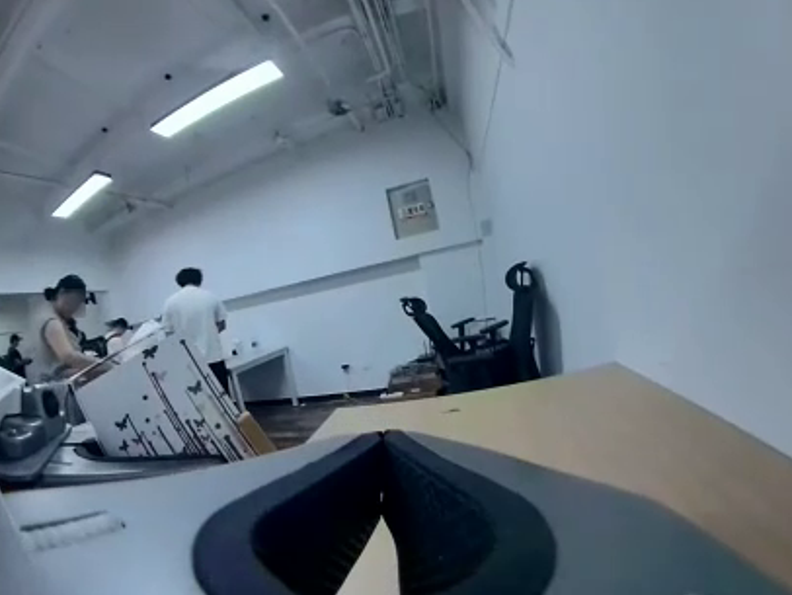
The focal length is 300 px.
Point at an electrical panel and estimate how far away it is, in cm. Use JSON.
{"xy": [412, 207], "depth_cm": 280.1}
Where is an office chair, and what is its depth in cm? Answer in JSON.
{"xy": [525, 330], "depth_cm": 145.6}
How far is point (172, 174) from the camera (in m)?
3.003
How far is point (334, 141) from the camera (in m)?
2.924
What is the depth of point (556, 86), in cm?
77.8
